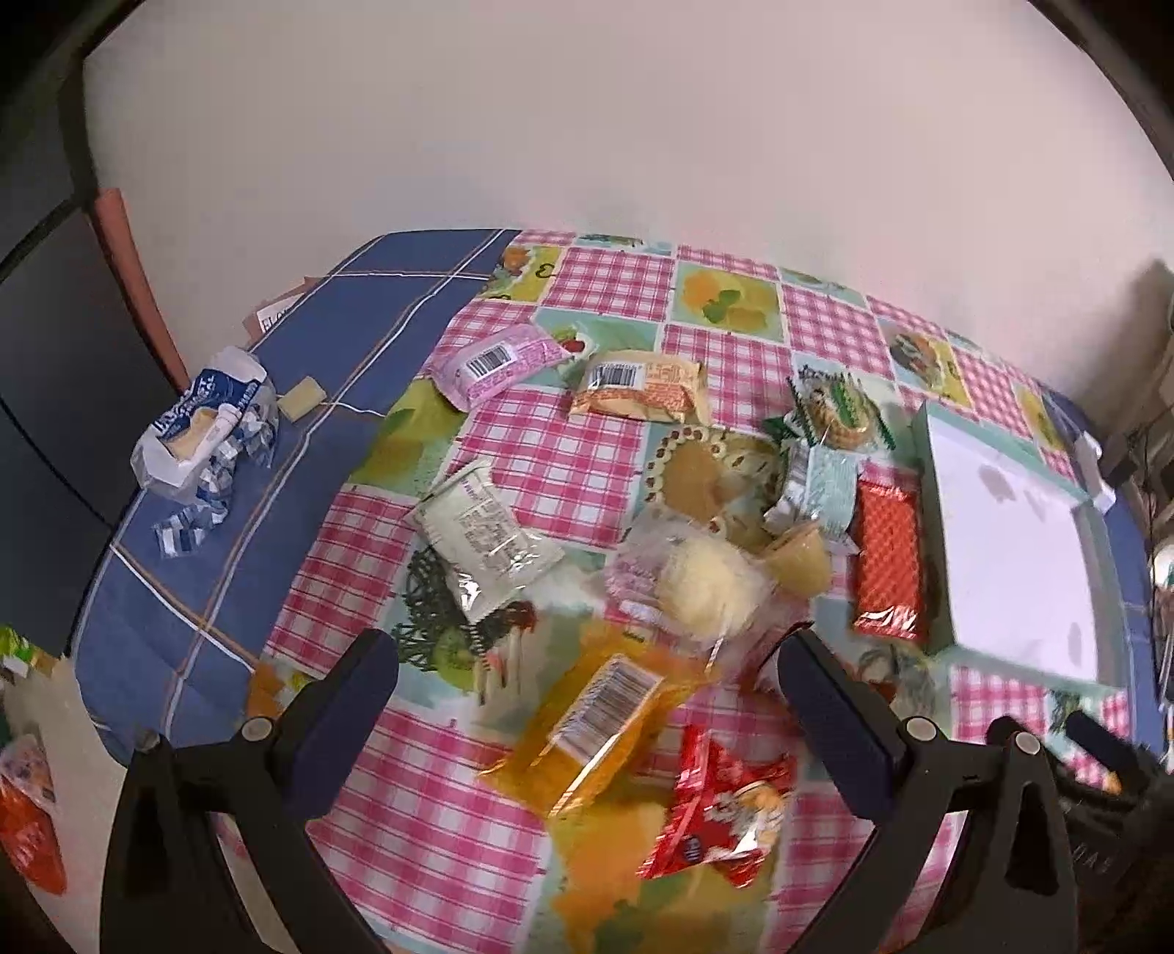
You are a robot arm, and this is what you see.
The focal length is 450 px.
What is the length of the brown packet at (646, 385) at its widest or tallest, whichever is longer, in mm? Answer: Approximately 89 mm.
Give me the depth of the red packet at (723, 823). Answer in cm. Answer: I'd estimate 14.3 cm.
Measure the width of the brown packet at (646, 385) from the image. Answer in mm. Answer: About 49 mm.
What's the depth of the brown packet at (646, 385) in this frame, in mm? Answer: 298 mm, roughly.
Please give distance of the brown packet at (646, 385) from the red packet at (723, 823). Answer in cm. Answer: I'd say 26.1 cm.
